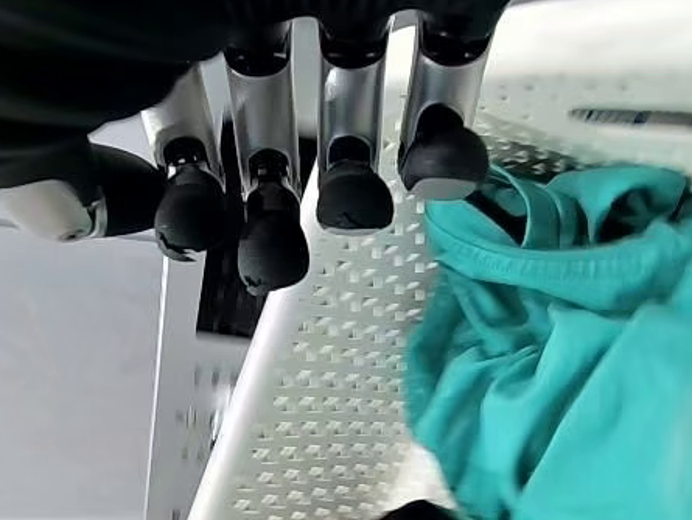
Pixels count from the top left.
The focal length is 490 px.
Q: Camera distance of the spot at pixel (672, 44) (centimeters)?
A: 18.7 centimeters or so.
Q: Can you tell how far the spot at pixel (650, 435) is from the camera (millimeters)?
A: The spot at pixel (650, 435) sits about 185 millimeters away.
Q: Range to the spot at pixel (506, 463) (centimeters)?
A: About 20.2 centimeters from the camera.
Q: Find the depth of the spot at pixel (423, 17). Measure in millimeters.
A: Around 91 millimeters.
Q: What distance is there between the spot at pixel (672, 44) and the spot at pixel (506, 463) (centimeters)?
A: It's about 16.4 centimeters.
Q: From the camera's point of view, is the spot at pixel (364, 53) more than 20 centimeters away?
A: nope
